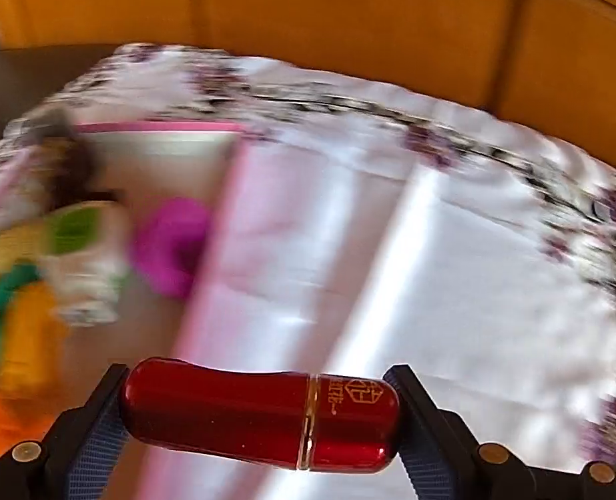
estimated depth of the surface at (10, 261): 0.210 m.
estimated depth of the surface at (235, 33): 0.478 m.
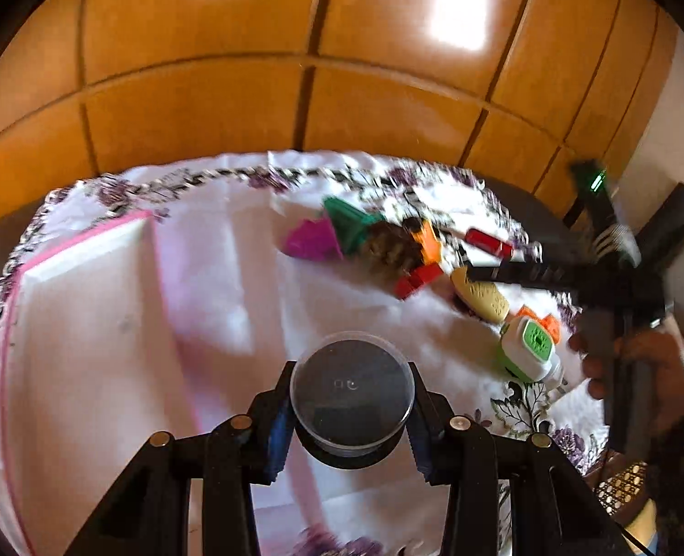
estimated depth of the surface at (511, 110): 0.495 m.
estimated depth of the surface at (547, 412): 0.195 m.
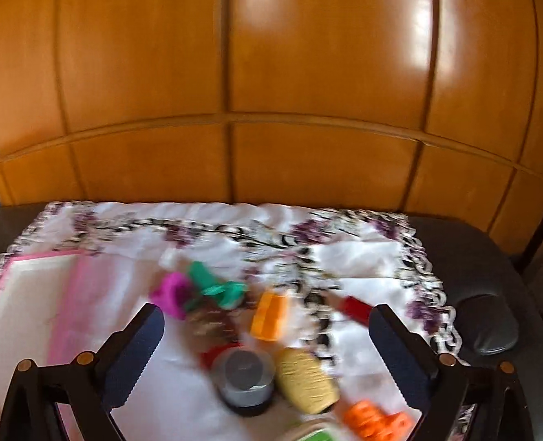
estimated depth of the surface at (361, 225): 0.423 m.
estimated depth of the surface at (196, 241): 0.376 m.
